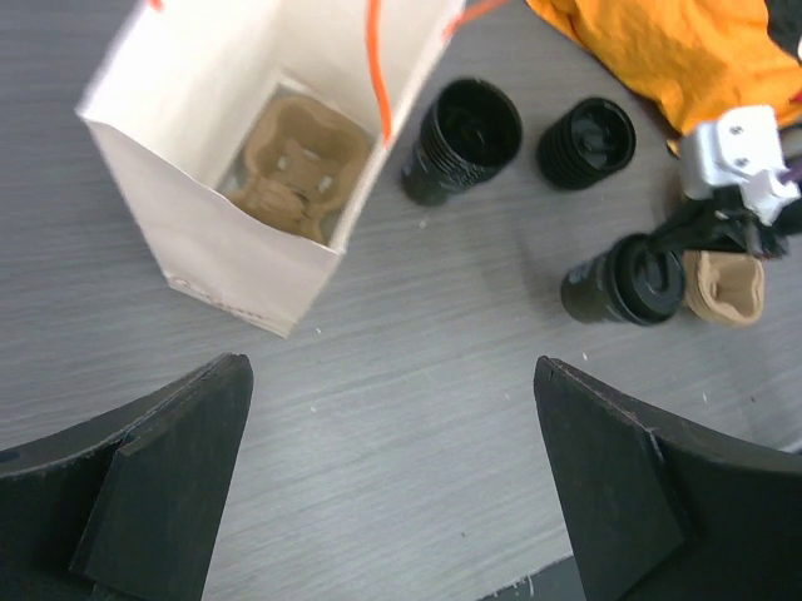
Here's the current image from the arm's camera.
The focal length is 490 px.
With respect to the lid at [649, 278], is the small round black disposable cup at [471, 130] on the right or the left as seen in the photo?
Left
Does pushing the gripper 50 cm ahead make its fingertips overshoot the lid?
Yes
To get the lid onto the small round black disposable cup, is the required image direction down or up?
Up
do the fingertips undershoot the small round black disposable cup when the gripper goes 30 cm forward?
Yes
